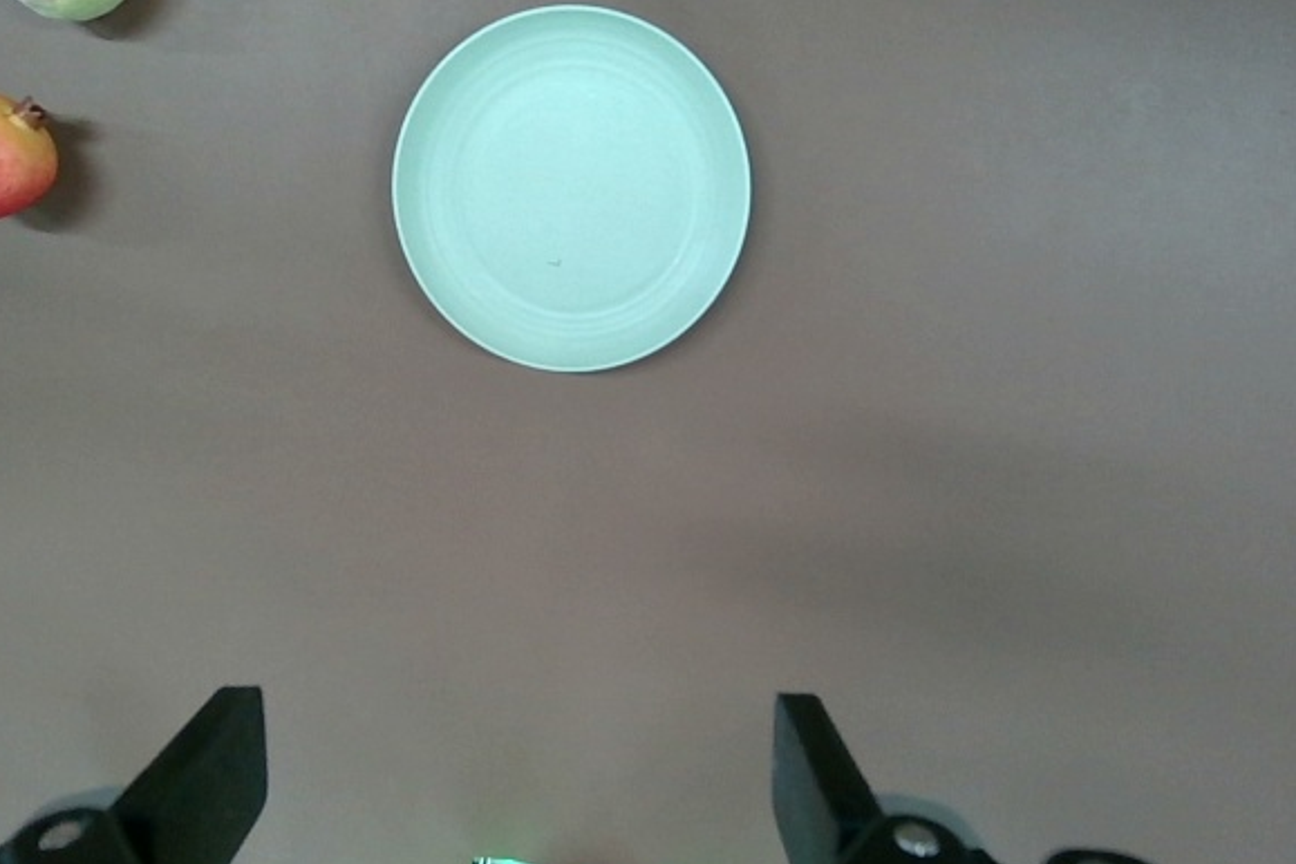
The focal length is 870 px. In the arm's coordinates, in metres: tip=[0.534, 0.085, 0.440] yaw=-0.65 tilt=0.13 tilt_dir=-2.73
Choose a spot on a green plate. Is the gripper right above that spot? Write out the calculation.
Green plate: at (569, 189)
Spot straight below the gripper: (603, 338)
Error right in the picture ≈ -0.022 m
Error up in the picture ≈ 0.098 m
Picture right, in the arm's axes = (cos(yaw), sin(yaw)) = (cos(-0.65), sin(-0.65)) = (0.796, -0.605)
Picture up, in the arm's axes = (-sin(yaw), cos(yaw)) = (0.605, 0.796)
Move = error right × picture right + error up × picture up = -0.022 × (0.796, -0.605) + 0.098 × (0.605, 0.796) = (0.042, 0.091) m
Goal = tip + move = (0.534, 0.085) + (0.042, 0.091) = (0.576, 0.176) m
Length of the move = √(0.042² + 0.091²) = 0.100 m
Lined up (within 0.02 m)? 0.100 ≥ 0.02, so no
